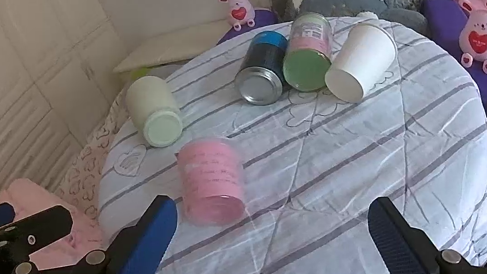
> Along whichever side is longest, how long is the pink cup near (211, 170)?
~3.3 in.
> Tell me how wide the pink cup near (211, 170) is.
~2.2 in.
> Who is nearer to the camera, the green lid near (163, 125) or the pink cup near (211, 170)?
The pink cup.
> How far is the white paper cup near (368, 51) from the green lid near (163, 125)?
~10.9 in.
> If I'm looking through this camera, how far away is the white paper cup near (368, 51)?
~12.1 in.
